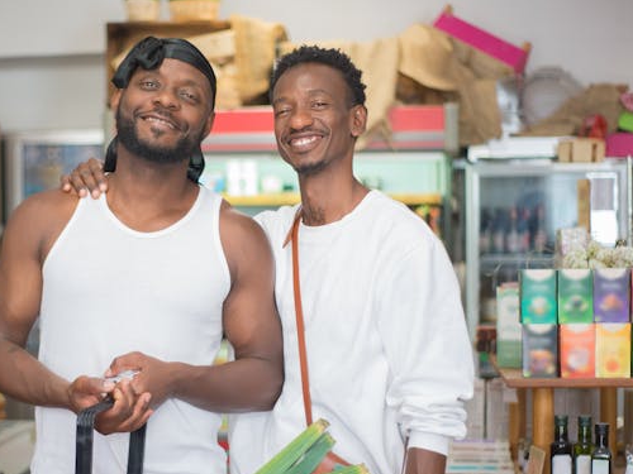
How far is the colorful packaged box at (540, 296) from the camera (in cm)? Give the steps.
Edges: (538, 268), (538, 324)
Real size ~ 16.3 cm
Apparent size = 324 - 268 = 56 px
Focal length ~ 1130 px
Depth = focal length * real size / apparent size = 1130 * 16.3 / 56 = 328.9 cm
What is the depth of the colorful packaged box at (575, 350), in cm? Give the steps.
Edges: (576, 323), (578, 378)
Real size ~ 16.2 cm
Apparent size = sqrt((578 - 576)**2 + (378 - 323)**2) = 55 px
Depth = focal length * real size / apparent size = 1130 * 16.2 / 55 = 332.8 cm
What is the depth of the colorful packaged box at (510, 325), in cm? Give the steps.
Edges: (508, 282), (508, 368)
Real size ~ 27.5 cm
Apparent size = 368 - 282 = 86 px
Depth = focal length * real size / apparent size = 1130 * 27.5 / 86 = 361.3 cm
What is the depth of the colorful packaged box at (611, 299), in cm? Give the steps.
Edges: (611, 268), (611, 323)
Real size ~ 16.1 cm
Apparent size = 323 - 268 = 55 px
Depth = focal length * real size / apparent size = 1130 * 16.1 / 55 = 330.8 cm
